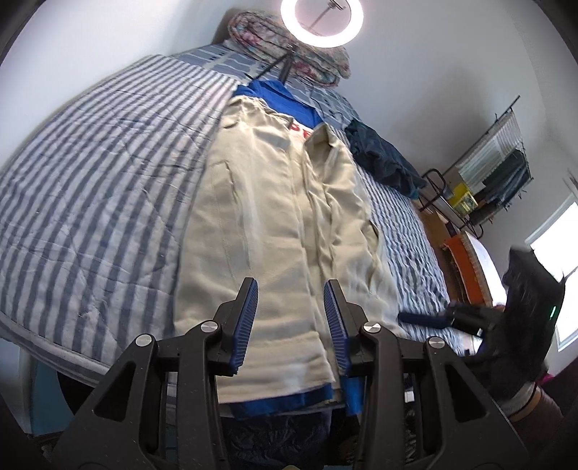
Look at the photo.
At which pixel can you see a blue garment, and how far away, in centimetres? (285, 97), 57.7 cm
